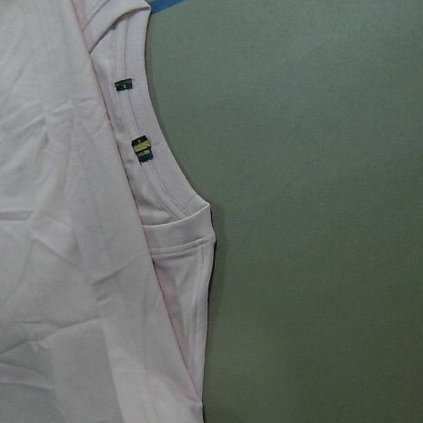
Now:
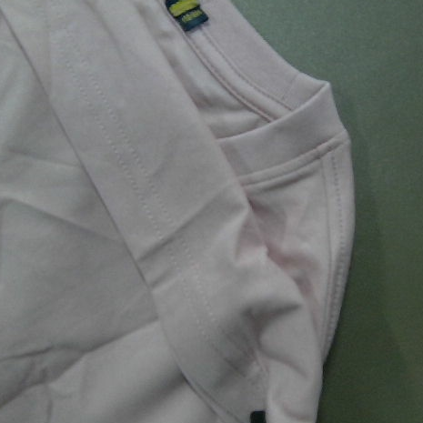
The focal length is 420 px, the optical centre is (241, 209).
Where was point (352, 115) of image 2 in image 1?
[233, 218]
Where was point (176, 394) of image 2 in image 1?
[116, 361]
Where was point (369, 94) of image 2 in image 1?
[245, 207]
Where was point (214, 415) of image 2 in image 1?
[133, 376]
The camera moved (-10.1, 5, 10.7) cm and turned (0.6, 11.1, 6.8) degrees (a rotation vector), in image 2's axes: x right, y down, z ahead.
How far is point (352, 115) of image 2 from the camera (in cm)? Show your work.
Same point in image 1: (233, 218)
Lens distortion: small
With the camera's turn undone = (233, 218) rotated by (-0.6, -11.1, -6.8) degrees = (152, 228)
Parallax in x = 152 - 352 = -200 px
Pixels from centre = 152 - 241 = -89 px
Depth = (focal length * move right - pixels from centre * move ahead) / parallax = (420 * (-10.1) - (-89) * 10.7) / (-200) = (-4242 - (-952.3)) / (-200) = -3289.7 / (-200) = 16.4 cm
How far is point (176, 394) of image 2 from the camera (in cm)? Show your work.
Same point in image 1: (116, 361)
Lens distortion: small
With the camera's turn undone = (116, 361) rotated by (-0.6, -11.1, -6.8) degrees = (42, 398)
Parallax in x = 42 - 176 = -134 px
Pixels from centre = 42 - 241 = -199 px
Depth = (focal length * move right - pixels from centre * move ahead) / parallax = (420 * (-10.1) - (-199) * 10.7) / (-134) = (-4242 - (-2129.3)) / (-134) = -2112.7 / (-134) = 15.8 cm
